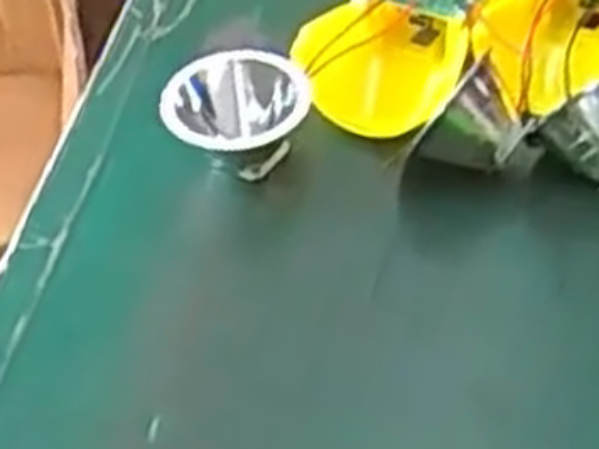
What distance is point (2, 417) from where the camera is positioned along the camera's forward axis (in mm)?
344

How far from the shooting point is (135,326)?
368 millimetres

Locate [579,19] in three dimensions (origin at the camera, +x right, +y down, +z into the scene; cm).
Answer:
(9.5, -7.0, 45.0)

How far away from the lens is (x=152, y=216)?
397 mm

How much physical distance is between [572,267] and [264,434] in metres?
0.105

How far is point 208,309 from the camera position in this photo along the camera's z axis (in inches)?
14.67

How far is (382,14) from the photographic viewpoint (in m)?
0.440

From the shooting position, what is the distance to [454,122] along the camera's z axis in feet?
1.310

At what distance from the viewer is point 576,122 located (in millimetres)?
389

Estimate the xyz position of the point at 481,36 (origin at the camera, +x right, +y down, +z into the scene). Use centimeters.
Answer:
(5.9, -6.0, 42.5)

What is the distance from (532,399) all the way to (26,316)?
14.2cm

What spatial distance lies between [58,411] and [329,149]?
0.129 meters

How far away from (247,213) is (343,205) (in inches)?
1.18

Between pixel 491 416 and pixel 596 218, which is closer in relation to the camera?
pixel 491 416

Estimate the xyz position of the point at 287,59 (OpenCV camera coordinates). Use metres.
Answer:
(-0.003, -0.050, 0.411)

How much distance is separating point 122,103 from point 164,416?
133 millimetres

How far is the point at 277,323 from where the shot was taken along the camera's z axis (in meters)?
0.365

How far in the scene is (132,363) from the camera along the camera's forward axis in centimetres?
35.9

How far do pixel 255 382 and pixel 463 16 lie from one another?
0.154 m
